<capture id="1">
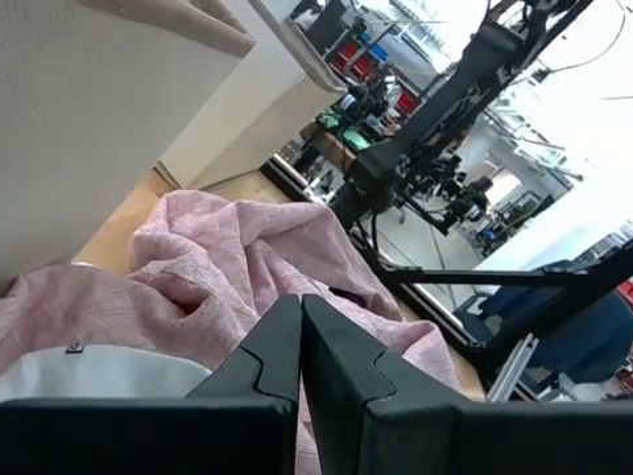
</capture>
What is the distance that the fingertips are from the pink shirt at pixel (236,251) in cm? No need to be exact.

~21 cm

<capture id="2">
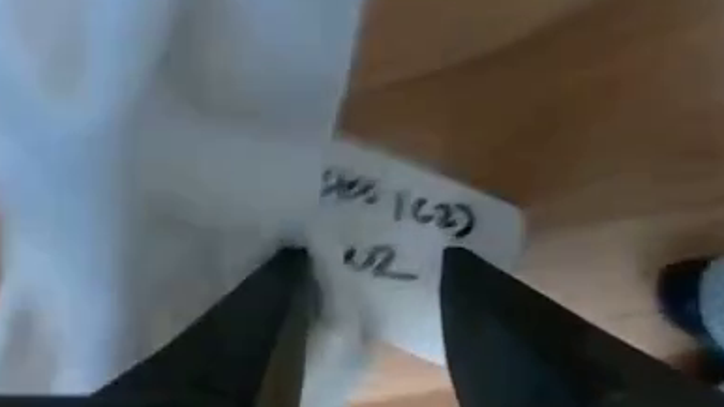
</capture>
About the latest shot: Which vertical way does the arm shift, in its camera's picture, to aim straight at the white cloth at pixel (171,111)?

up

